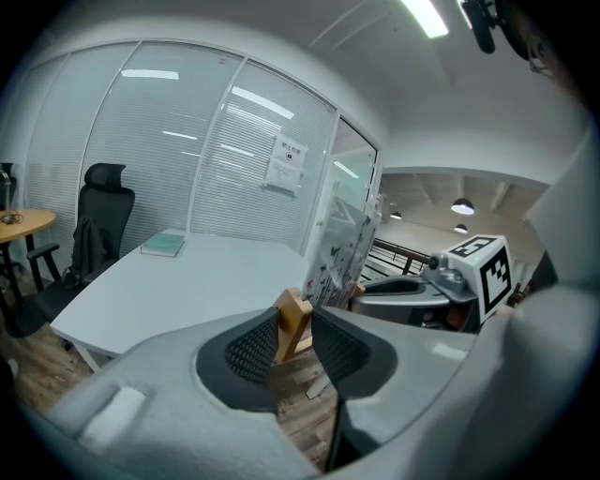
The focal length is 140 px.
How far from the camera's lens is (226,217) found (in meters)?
1.092

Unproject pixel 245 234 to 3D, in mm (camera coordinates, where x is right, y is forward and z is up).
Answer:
(-472, 1203, 33)

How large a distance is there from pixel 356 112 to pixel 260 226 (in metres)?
1.976

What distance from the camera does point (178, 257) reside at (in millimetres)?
549

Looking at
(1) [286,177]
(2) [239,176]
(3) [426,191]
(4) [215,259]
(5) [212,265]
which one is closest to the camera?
(5) [212,265]

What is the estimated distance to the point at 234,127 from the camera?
0.931 m

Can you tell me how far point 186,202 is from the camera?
2.978ft

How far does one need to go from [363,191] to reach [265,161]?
1481 millimetres

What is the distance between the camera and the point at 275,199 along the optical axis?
1.264 metres

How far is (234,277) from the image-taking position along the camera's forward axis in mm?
564

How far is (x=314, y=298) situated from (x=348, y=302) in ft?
0.182

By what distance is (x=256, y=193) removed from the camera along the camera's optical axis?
117.0 cm

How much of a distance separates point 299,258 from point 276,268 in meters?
0.315

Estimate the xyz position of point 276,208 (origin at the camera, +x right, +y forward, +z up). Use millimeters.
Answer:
(-210, 1292, 280)

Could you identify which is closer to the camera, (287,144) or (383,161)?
(287,144)

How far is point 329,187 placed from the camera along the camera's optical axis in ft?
5.272

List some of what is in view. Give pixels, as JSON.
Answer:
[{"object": "panel", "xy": [343, 245]}]
